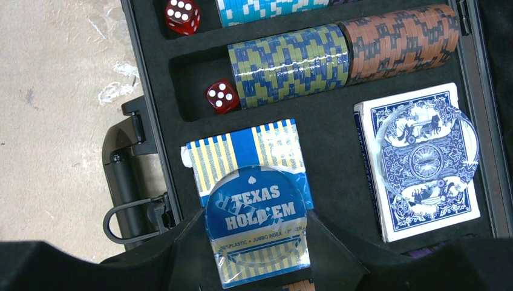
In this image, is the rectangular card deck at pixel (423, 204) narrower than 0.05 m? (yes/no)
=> No
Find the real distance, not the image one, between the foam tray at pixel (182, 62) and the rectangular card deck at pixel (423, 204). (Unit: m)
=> That's roughly 0.178 m.
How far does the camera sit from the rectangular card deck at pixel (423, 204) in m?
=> Looks like 0.165 m.
